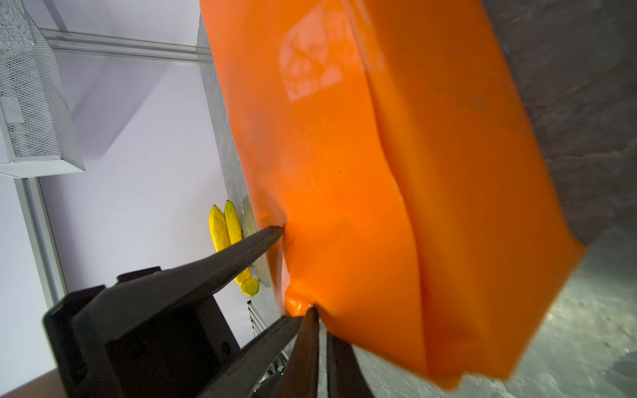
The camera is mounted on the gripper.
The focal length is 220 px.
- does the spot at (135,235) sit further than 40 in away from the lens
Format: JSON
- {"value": false}
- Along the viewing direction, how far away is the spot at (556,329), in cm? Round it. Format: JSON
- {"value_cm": 9}
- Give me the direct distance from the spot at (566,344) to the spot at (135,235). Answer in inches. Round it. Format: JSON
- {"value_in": 30}
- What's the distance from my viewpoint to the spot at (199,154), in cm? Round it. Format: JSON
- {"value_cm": 65}
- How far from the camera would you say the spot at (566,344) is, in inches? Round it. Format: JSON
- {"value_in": 4}
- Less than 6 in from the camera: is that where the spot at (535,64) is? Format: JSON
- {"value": true}
